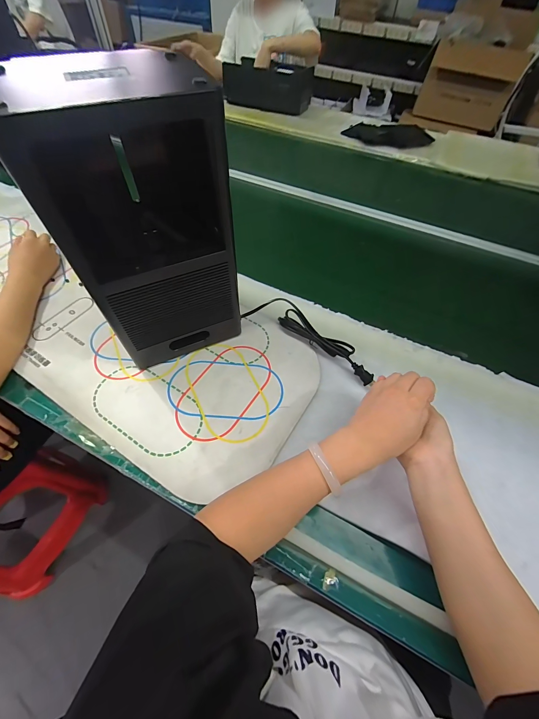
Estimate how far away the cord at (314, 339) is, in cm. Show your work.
Edges: (248, 311), (374, 380)
Actual size: about 25.3 cm
Apparent size = sqrt((374 - 248)^2 + (380 - 311)^2) = 144 px
Focal length: about 290 px
Depth = focal length * actual size / apparent size = 290 * 25.3 / 144 = 51.0 cm
